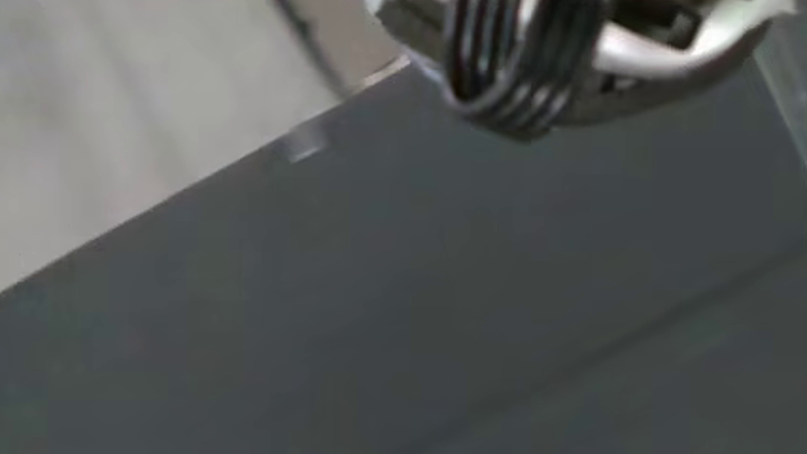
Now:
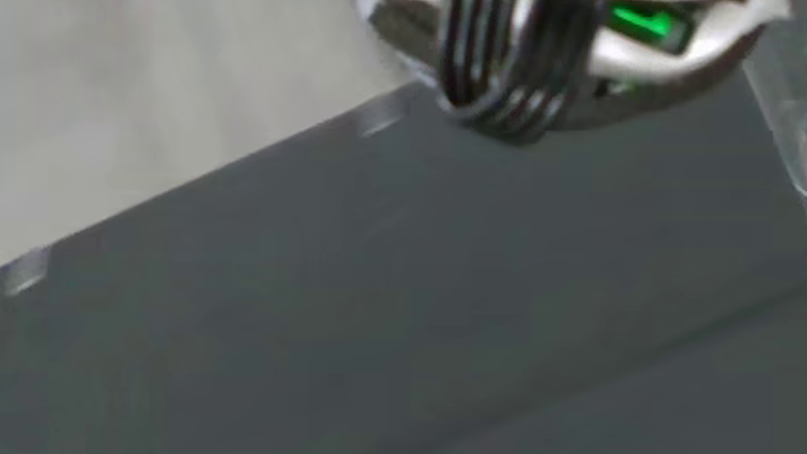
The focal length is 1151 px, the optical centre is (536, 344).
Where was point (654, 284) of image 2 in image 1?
[589, 291]
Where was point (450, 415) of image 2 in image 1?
[389, 443]
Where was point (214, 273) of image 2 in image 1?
[149, 315]
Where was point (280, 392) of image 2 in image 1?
[218, 433]
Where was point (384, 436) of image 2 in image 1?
out of view
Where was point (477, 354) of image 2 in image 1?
[414, 378]
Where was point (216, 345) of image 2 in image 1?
[153, 389]
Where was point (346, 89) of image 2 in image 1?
[294, 114]
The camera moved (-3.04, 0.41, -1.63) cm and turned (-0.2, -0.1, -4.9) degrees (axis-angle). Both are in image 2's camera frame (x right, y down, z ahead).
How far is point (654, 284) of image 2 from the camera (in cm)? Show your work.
Match in image 1: (589, 291)
Lens distortion: small
Without the rotation = (589, 291) rotated by (0.2, 0.1, 4.9) degrees = (596, 292)
Shift in x = 596 - 654 = -58 px
Pixels from centre = 596 - 536 = 60 px
Depth = (focal length · move right - pixels from centre · move ahead) / shift = (1151 · (-3.04) - 60 · (-1.63)) / (-58) = (-3499.04 - (-97.8)) / (-58) = -3401.24 / (-58) = 58.6 cm
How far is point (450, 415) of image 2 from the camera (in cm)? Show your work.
Match in image 1: (389, 443)
Lens distortion: small
Without the rotation = (389, 443) rotated by (0.2, 0.1, 4.9) degrees = (383, 426)
Shift in x = 383 - 450 = -67 px
Pixels from centre = 383 - 536 = -153 px
Depth = (focal length · move right - pixels from centre · move ahead) / shift = (1151 · (-3.04) - (-153) · (-1.63)) / (-67) = (-3499.04 - 249.39) / (-67) = -3748.43 / (-67) = 55.9 cm
